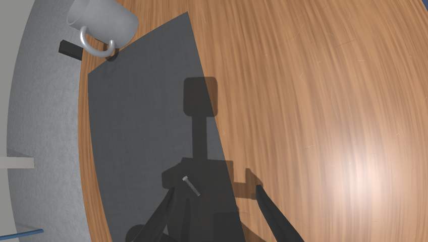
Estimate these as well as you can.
Checking: how far is point column 132, row 158 from my camera right now? Use cm.
I'd say 27.6 cm.
In this picture, how far from the camera is the bolt at column 190, row 185? Use cm.
23.3 cm from the camera.
Not the pixel distance, the real one: how far is point column 130, row 149 from the bolt at column 190, row 185? Use cm.
Looks like 11.0 cm.
What is the Euclidean distance between point column 297, row 230 and the mug at column 102, row 24? Use cm.
Approximately 36.4 cm.
What depth does the camera see point column 374, row 6 at? Use cm.
That's 17.5 cm.
